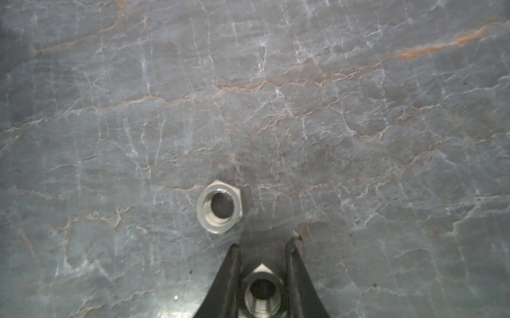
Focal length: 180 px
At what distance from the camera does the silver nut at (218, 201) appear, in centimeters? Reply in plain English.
The distance from the camera to the silver nut at (218, 201) is 10.5 centimeters.
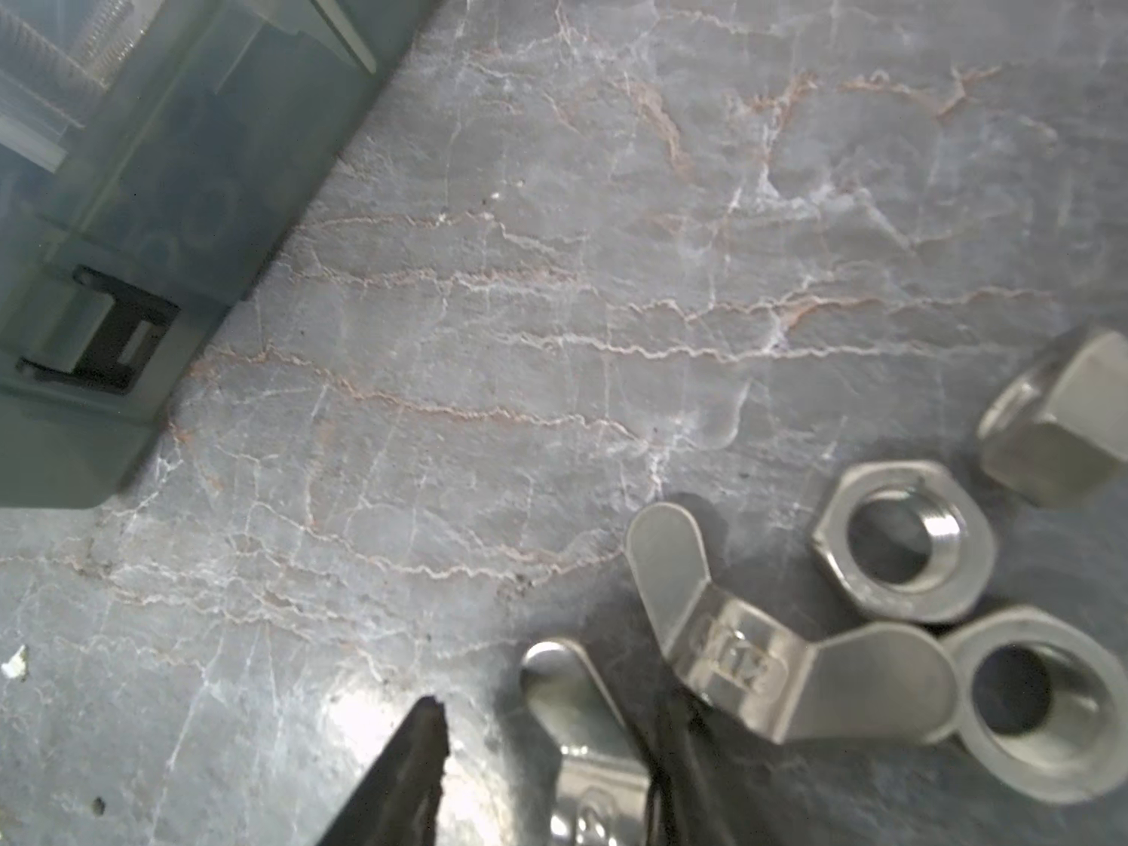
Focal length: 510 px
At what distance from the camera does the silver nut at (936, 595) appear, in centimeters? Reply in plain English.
The distance from the camera to the silver nut at (936, 595) is 8.3 centimeters.
